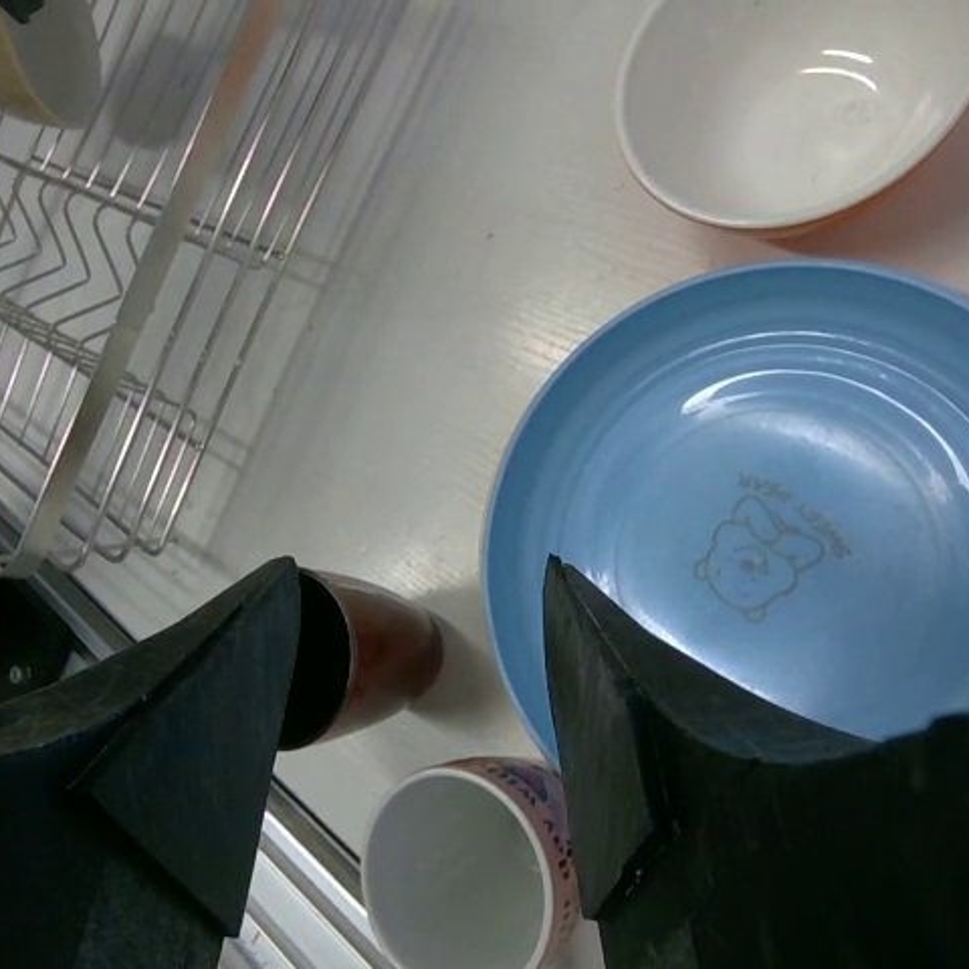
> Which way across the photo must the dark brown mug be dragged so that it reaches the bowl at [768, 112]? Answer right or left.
right
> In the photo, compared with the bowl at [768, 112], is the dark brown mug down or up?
down
